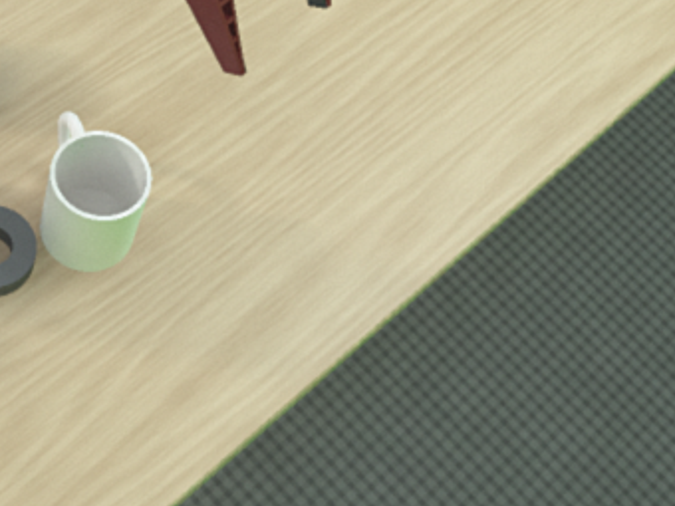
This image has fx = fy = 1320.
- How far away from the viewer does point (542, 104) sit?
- About 116.4 centimetres from the camera.
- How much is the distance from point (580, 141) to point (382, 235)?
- I get 21.1 centimetres.
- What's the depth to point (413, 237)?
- 106.8 centimetres from the camera.
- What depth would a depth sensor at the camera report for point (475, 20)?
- About 118.6 centimetres from the camera.
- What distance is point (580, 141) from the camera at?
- The depth is 115.6 centimetres.
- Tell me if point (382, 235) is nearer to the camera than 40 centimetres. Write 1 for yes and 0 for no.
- 0
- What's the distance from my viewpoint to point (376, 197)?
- 107.4 centimetres, roughly.
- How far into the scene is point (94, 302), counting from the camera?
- Roughly 96.4 centimetres.
